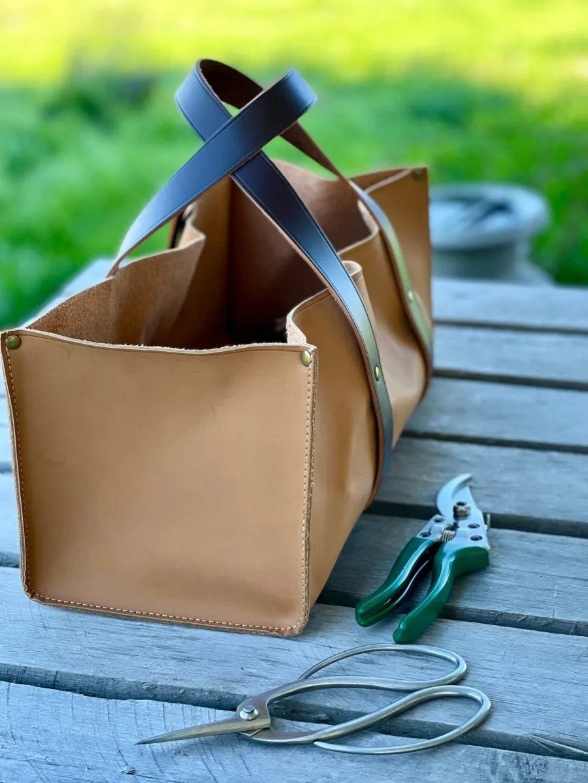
the camera and the crossed leather strap at pixel 277,200 less than 30 centimetres apart? Write 1 for yes and 0 for no.
Answer:
0
Do you think the leather handle strap at pixel 298,235 or the spot at 247,241 is closer to the camera?
Answer:
the leather handle strap at pixel 298,235
Tell me the distance between the spot at 46,552 and the silver scissor blade at pixel 210,731. Say it as you would aloud.
Answer:
seventeen centimetres
Depth to the silver scissor blade at pixel 210,731, please. Say it as you would aloud.
Answer:
seventy-seven centimetres
Please compute the straight-line distance between the pruning shears at pixel 436,556 and the crossed leather strap at pixel 277,200. Say it as you would aloud.
Answer:
twenty-three centimetres
So how far is the spot at 547,392 from the bonsai scissors at pixel 416,693? Say it as you would aloud.
Answer:
thirty-nine centimetres
Please tell me the depth of the pruning shears as seen from the camera. Say it as you would aloud.
Answer:
eighty-nine centimetres
